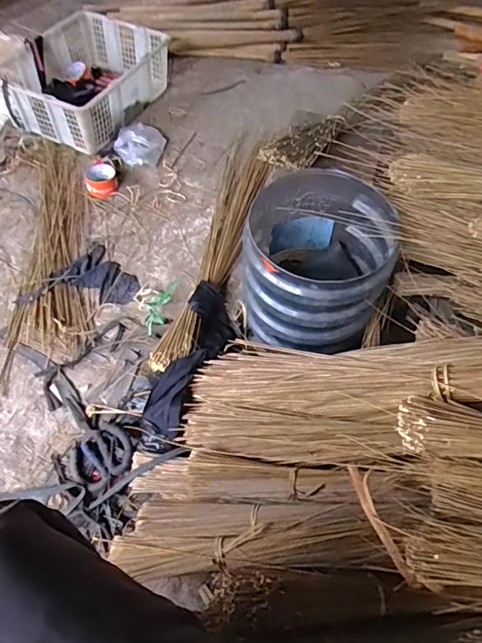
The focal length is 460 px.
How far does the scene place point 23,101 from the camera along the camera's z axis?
127.1 cm

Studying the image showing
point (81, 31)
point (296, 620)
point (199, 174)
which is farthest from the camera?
point (81, 31)

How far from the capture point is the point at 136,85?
1349mm

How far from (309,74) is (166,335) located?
113.2 cm

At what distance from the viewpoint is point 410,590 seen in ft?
1.92

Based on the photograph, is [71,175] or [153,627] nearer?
[153,627]

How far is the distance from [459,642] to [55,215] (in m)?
1.15

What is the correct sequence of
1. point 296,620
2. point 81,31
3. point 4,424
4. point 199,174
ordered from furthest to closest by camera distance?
point 81,31 → point 199,174 → point 4,424 → point 296,620

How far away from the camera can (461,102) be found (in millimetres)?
735

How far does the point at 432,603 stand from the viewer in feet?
1.90

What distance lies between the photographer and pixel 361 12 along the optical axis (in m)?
1.59

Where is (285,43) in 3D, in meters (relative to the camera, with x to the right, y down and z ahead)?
(0.150, -0.950, 1.585)

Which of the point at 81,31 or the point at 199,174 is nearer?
the point at 199,174

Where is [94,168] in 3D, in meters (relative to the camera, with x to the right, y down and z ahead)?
(-0.391, -0.407, 1.237)

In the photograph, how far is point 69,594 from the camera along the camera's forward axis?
0.34m

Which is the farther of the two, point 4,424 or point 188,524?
point 4,424

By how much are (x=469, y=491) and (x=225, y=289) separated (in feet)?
2.06

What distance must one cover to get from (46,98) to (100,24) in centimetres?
43.3

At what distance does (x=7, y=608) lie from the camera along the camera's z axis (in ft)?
1.04

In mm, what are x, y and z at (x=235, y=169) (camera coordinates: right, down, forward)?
(-13, -406, 1240)

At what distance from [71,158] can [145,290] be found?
526 millimetres

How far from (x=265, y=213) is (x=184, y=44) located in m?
1.04

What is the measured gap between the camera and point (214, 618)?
23.40 inches
